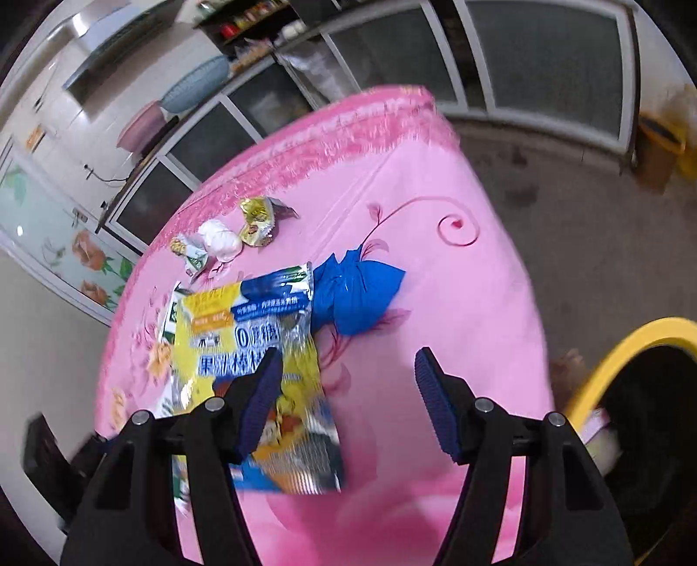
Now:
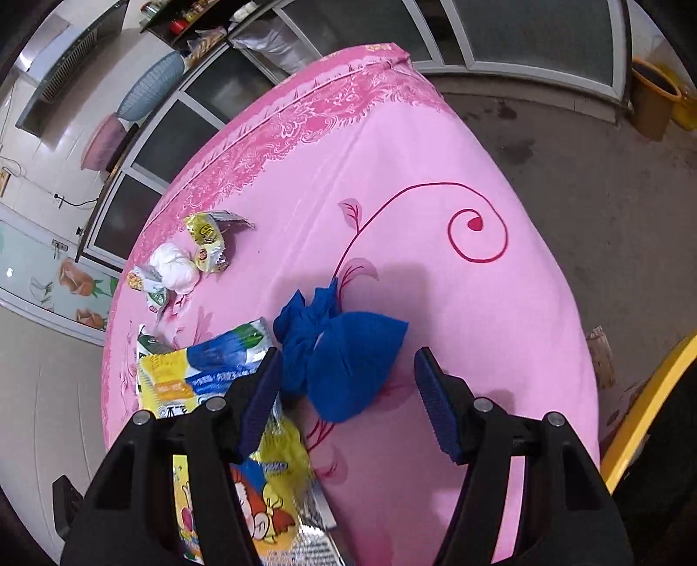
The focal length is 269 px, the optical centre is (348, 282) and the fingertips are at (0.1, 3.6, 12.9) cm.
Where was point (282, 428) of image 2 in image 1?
[304, 347]
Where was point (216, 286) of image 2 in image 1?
[257, 256]
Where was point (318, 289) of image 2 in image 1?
[348, 251]
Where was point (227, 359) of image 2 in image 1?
[274, 290]
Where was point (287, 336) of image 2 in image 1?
[322, 280]
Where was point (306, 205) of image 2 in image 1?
[342, 205]
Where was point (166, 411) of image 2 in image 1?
[198, 342]
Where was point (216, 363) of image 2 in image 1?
[265, 293]
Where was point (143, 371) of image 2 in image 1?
[184, 308]
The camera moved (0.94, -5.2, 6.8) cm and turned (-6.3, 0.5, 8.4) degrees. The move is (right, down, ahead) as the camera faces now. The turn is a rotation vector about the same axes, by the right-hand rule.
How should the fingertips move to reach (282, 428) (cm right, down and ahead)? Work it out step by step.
Match in image 1: (304, 347)
Lens distortion: too large to triangulate
Estimated depth ≈ 13.7 cm
Right of the camera ≈ -3.9 cm
Down from the camera ≈ 8.5 cm
Offset = (right, down, depth) - fingertips = (-3.9, 8.5, 13.7) - (0.1, 3.6, 12.9) = (-4.0, 4.9, 0.8) cm
Between the fingers? no
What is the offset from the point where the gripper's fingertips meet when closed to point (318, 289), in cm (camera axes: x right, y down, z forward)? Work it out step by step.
Match in image 1: (348, 251)
Lens distortion: small
Without the rotation = (348, 251) rotated by (6.3, -0.5, -8.4) degrees = (339, 221)
Disparity in y = 221 - 289 = -68 px
Pixels from centre = 221 - 282 = -61 px
Depth = (focal length × move down - pixels from centre × move ahead) / disparity = (269 × (-5.2) - (-61) × 6.8) / (-68) = (-1398.8 - (-414.8)) / (-68) = -984 / (-68) = 14.5 cm
Right of the camera = (x - centre x) × depth / focal length = (318 - 348) × 14.5 / 269 = -1.6 cm
Down from the camera = (y - centre y) × depth / focal length = (289 - 282) × 14.5 / 269 = 0.4 cm
Offset = (right, down, depth) - fingertips = (-1.6, 0.4, 14.5) - (0.1, 3.6, 12.9) = (-1.7, -3.2, 1.6) cm
Between the fingers? no
